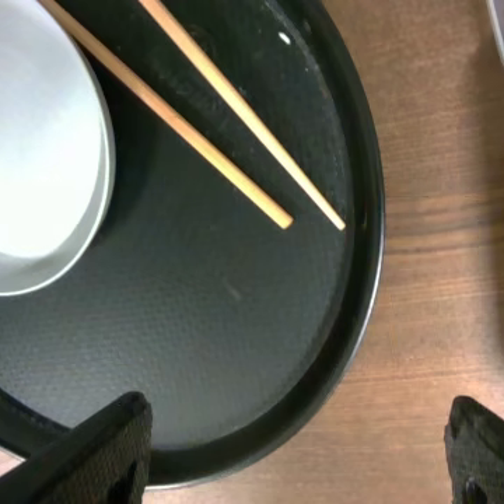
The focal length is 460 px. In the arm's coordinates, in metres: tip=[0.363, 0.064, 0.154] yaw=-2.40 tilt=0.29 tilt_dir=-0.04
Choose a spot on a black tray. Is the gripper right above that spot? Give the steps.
Black tray: at (205, 314)
Going straight down, the gripper lands at: (357, 256)
Error right in the picture ≈ -0.090 m
Error up in the picture ≈ -0.044 m
Picture right, in the arm's axes = (cos(yaw), sin(yaw)) = (cos(-2.40), sin(-2.40)) = (-0.737, -0.675)
Picture up, in the arm's axes = (-sin(yaw), cos(yaw)) = (0.675, -0.737)
Move = error right × picture right + error up × picture up = -0.090 × (-0.737, -0.675) + (-0.044) × (0.675, -0.737) = (0.037, 0.093) m
Target = tip + move = (0.363, 0.064) + (0.037, 0.093) = (0.400, 0.157) m
Distance to move = √(0.037² + 0.093²) = 0.100 m
Lined up (within 0.02 m)? 0.100 ≥ 0.02, so no
